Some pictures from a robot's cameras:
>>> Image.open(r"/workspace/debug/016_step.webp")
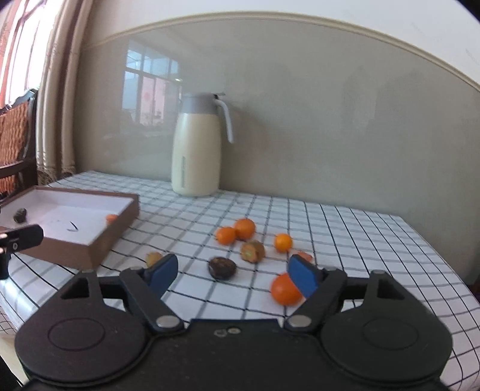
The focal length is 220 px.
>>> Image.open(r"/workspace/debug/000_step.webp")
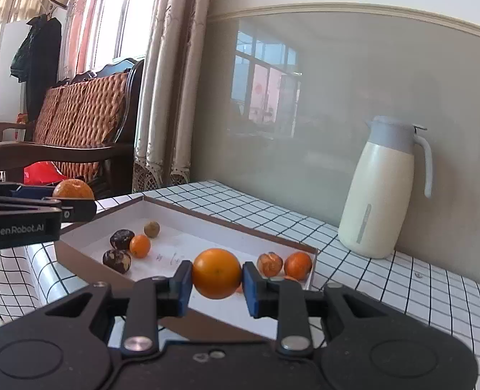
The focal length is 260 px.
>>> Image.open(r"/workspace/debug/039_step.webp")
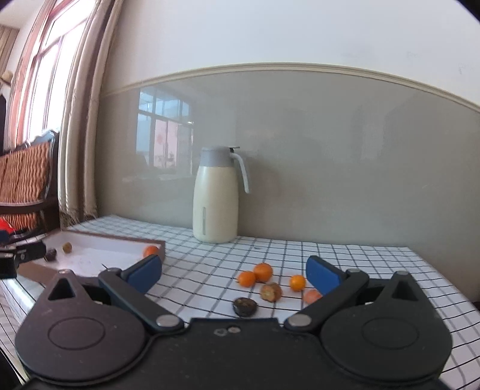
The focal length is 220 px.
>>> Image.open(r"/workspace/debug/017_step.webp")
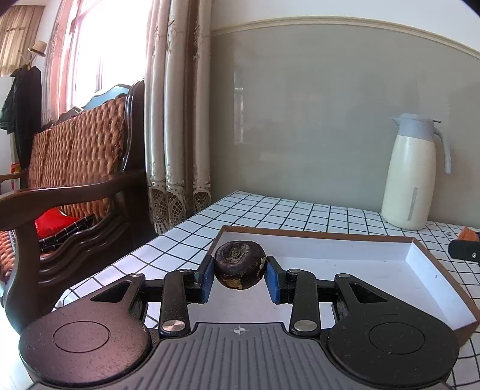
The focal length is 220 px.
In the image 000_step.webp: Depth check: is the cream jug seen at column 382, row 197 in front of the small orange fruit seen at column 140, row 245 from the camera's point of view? Nope.
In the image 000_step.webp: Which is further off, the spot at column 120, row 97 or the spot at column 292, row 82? The spot at column 120, row 97 is further away.
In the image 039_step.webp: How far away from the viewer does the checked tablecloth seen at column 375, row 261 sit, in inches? Looks like 19.8 in.
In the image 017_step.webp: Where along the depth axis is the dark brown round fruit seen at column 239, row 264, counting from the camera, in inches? About 5.4 in.
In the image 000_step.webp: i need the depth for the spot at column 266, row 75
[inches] Its depth is about 27.7 in.
